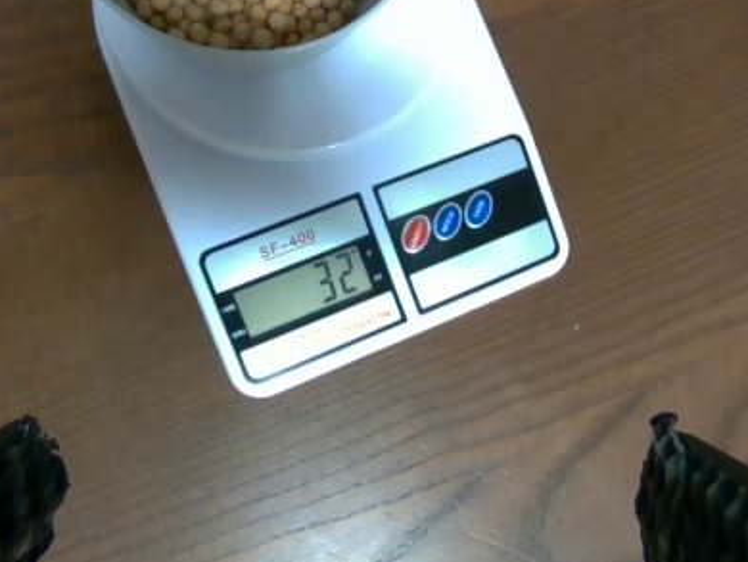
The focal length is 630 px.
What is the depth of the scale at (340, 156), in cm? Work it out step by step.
True size ≈ 15.0 cm
Edge pixels: (143, 155), (483, 24)
Size in pixels = √((483 − 143)² + (155 − 24)²) = 364 px
Distance from the camera = focal length × true size ÷ size in pixels = 630 × 15.0 ÷ 364 = 26.0 cm
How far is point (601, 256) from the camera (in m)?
0.285
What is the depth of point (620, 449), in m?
0.277
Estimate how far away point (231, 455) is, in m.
0.253
